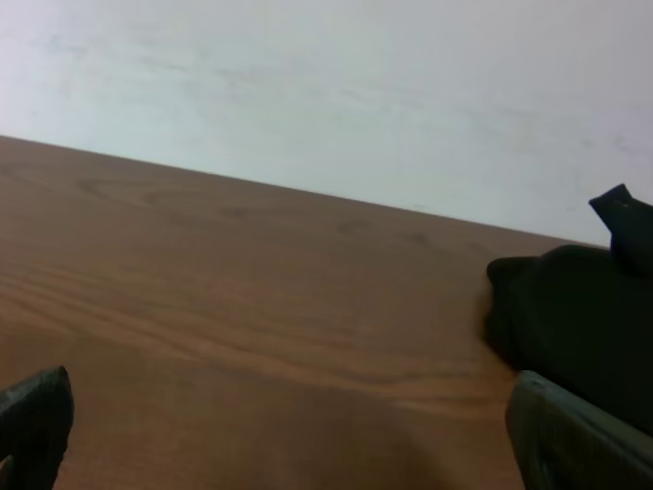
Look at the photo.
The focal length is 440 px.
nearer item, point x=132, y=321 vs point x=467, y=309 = point x=132, y=321
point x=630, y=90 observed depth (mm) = 539
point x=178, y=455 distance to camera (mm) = 258
